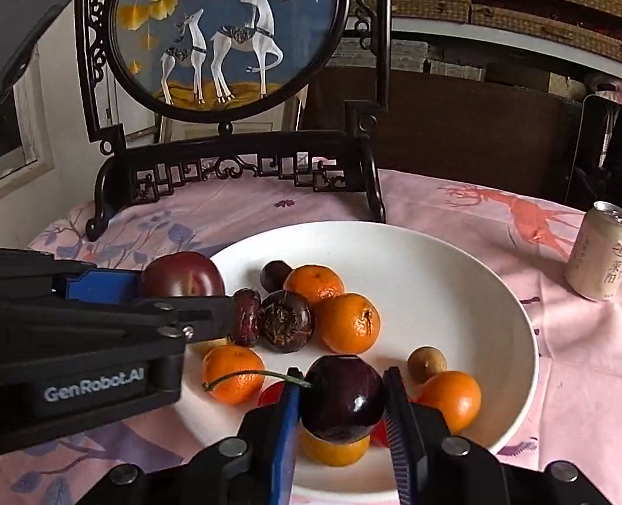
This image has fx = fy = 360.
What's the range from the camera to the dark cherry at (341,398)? Approximately 0.106 metres.
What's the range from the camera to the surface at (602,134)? Approximately 0.699 metres.
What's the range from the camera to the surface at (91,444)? Approximately 0.182 metres.
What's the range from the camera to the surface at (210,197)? Approximately 0.495 metres.
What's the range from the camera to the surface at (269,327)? Approximately 0.235 metres.
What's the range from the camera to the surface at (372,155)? Approximately 0.423 metres.
